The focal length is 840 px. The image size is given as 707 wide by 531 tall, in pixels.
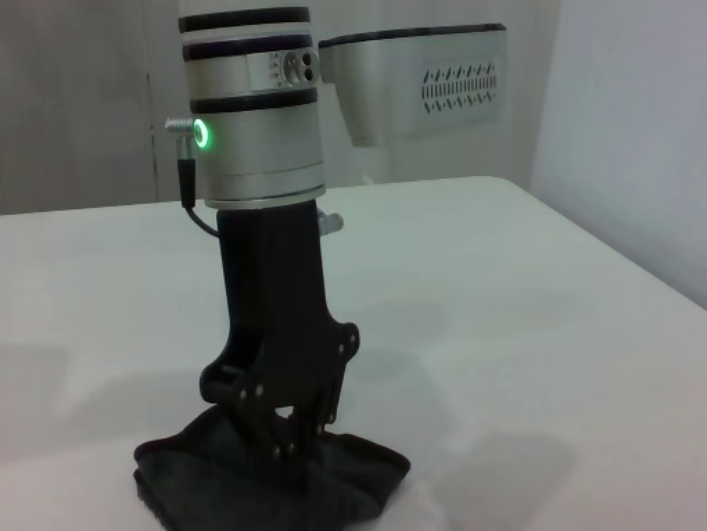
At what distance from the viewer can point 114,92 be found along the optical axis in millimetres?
1458

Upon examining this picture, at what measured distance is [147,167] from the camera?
5.018 ft

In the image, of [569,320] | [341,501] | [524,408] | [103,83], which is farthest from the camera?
[103,83]

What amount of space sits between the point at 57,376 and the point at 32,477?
0.092 meters

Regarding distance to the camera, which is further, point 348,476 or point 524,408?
point 524,408

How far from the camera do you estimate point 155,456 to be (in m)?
0.428

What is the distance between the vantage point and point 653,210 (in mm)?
733

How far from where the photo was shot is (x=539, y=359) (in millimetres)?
565

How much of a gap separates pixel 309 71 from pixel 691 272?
0.473 m

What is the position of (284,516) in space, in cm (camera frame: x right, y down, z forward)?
(-3.2, 11.6, 39.3)

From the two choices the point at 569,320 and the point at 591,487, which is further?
the point at 569,320

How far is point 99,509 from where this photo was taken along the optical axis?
0.415 metres

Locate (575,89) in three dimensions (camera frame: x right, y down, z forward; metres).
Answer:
(0.216, -0.171, 0.819)

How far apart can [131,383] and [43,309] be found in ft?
0.370

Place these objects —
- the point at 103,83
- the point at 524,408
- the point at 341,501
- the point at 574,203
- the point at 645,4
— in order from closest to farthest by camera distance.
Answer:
the point at 341,501, the point at 524,408, the point at 645,4, the point at 574,203, the point at 103,83

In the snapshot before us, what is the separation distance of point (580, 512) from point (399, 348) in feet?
0.558

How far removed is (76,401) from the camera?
1.613 ft

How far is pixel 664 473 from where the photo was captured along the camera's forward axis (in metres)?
0.469

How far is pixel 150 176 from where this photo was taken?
5.048 ft

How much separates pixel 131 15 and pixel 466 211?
2.820 feet

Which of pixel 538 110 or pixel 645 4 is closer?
pixel 645 4

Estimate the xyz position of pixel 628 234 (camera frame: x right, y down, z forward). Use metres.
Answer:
(0.248, -0.028, 0.766)

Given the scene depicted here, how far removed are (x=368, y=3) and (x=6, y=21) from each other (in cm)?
61.5
